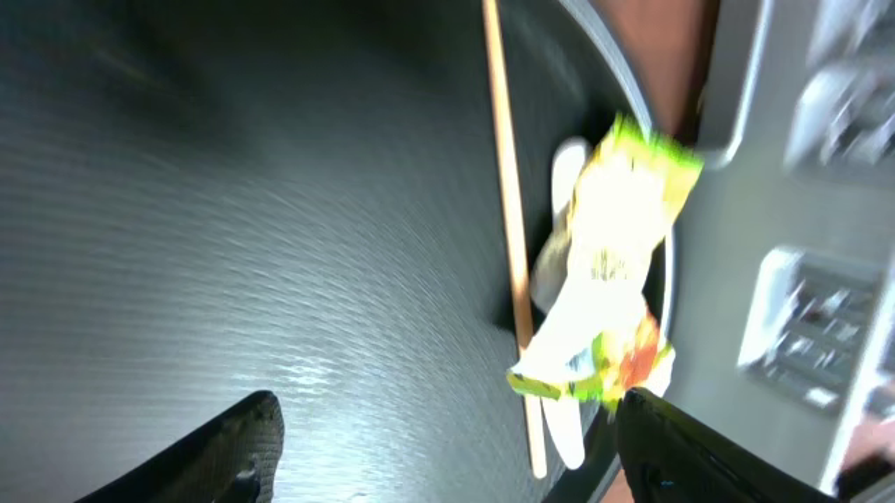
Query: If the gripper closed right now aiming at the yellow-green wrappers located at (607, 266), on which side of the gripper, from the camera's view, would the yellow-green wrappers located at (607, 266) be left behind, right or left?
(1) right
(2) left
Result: (1) right
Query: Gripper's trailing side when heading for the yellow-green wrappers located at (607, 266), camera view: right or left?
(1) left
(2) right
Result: (1) left
